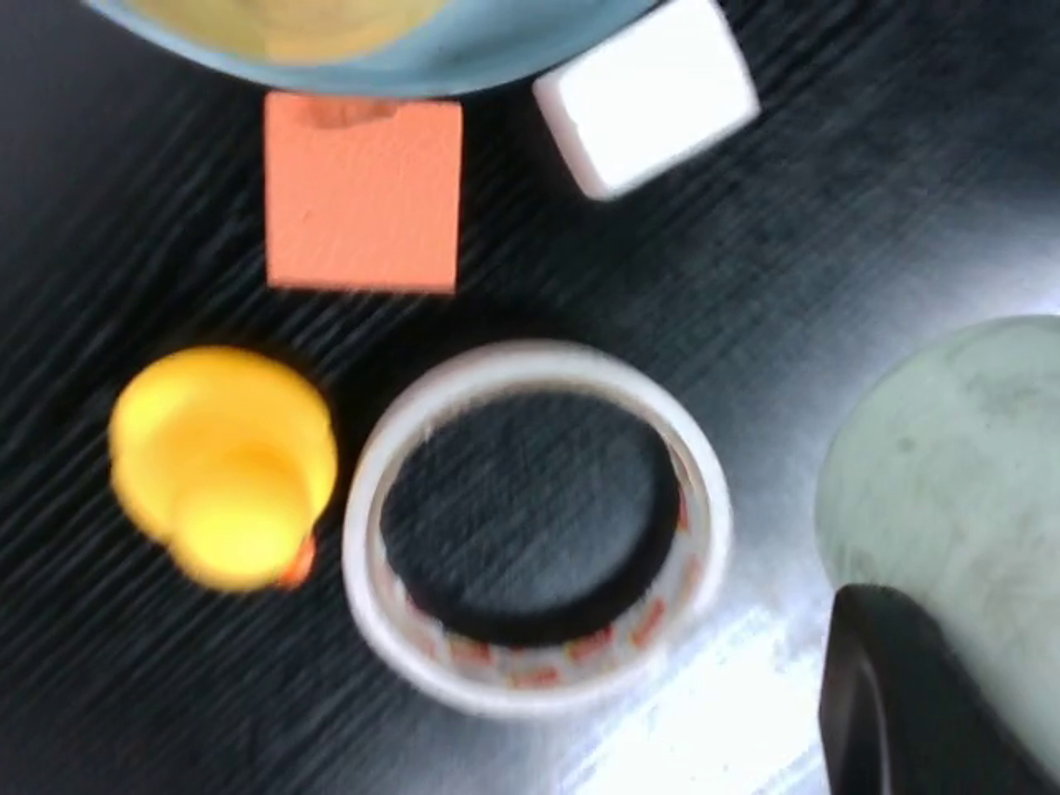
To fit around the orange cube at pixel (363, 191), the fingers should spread 42 millimetres.
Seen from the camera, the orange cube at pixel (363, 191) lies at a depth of 220 millimetres.
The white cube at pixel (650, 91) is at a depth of 227 millimetres.
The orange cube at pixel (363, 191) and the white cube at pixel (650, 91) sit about 68 millimetres from each other.
